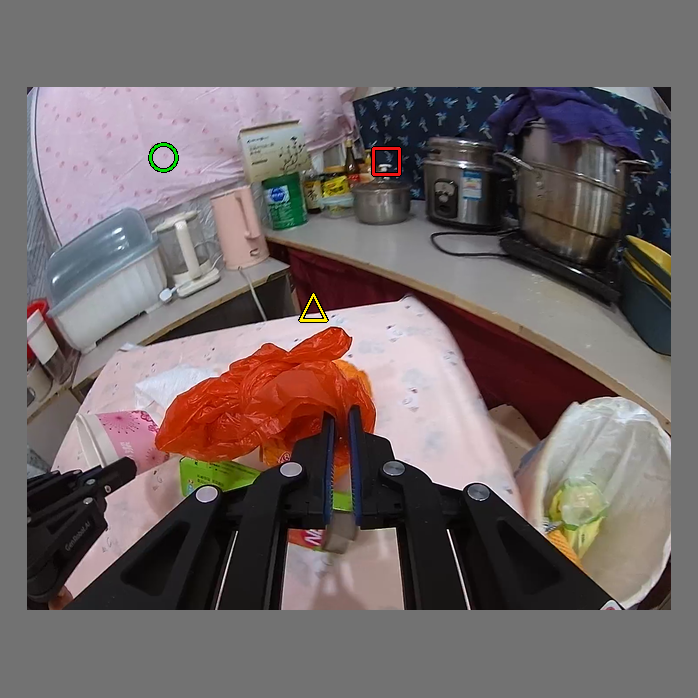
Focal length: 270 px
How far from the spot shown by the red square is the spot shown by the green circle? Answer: 89.8 centimeters
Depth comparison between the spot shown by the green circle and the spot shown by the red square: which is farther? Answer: The spot shown by the red square
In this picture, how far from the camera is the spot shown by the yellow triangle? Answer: 89.8 centimeters
